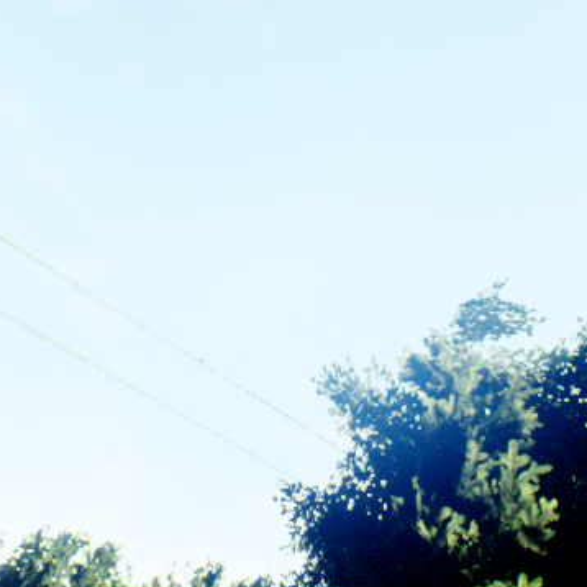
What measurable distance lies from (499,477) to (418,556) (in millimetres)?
1531

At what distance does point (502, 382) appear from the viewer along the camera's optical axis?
13.6 m

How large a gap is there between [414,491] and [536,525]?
1727 mm

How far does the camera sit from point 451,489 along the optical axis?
8740 mm

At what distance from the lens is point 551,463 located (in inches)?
409

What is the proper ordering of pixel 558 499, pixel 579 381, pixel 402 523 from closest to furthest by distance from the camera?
pixel 402 523 → pixel 558 499 → pixel 579 381

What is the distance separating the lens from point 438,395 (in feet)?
30.8

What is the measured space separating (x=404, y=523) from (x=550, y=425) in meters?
5.20

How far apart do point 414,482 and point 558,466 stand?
416cm

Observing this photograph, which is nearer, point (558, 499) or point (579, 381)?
point (558, 499)

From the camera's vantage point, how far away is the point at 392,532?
24.7 feet

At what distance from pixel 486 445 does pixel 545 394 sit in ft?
10.4

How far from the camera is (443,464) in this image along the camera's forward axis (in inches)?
354

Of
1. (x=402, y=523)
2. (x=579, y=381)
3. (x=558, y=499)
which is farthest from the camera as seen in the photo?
(x=579, y=381)

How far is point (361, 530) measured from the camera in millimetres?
7958

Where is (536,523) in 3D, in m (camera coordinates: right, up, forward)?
(3.31, -3.11, 7.53)

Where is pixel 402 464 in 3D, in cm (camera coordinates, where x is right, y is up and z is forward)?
(167, -261, 839)

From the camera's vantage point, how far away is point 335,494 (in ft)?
41.9

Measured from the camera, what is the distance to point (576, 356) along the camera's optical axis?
1164cm

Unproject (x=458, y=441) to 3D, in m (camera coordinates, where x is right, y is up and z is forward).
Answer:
(2.55, -2.27, 8.47)

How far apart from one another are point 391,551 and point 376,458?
200 centimetres
